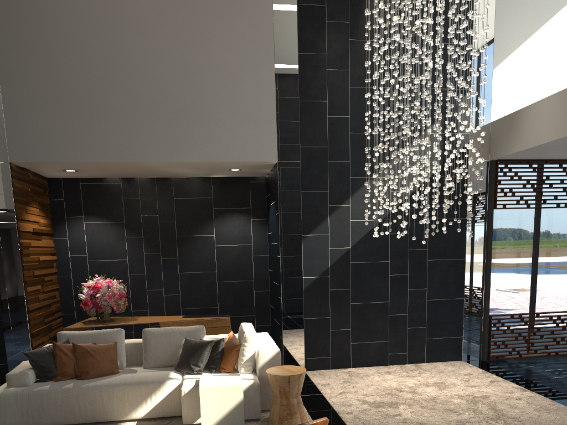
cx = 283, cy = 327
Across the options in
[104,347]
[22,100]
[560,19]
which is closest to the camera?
[104,347]

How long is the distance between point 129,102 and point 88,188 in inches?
69.3

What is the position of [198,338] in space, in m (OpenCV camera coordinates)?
(-0.96, 0.13, 5.39)

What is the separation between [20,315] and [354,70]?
5215mm

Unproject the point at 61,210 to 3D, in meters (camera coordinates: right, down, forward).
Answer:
(-3.26, -1.72, 7.01)

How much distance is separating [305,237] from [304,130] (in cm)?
134

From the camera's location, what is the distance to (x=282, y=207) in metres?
6.22

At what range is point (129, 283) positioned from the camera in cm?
732

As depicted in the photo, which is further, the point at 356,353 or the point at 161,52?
the point at 356,353

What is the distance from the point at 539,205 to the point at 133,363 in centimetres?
585

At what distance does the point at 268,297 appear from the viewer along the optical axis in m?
7.68

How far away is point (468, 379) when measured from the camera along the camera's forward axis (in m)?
5.97

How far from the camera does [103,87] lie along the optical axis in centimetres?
568

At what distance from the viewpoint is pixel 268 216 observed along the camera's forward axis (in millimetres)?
7335

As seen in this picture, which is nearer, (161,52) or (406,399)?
(406,399)

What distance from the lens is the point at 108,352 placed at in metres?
5.10

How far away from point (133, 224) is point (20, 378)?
3260 millimetres

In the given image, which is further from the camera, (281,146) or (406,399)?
(281,146)

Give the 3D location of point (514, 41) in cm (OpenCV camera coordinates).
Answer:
(306, -379, 634)

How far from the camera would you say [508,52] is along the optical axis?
6347mm

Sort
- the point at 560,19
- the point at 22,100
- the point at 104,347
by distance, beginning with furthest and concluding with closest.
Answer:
the point at 560,19 → the point at 22,100 → the point at 104,347

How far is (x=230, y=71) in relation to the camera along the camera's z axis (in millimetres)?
5864

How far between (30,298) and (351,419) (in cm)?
428
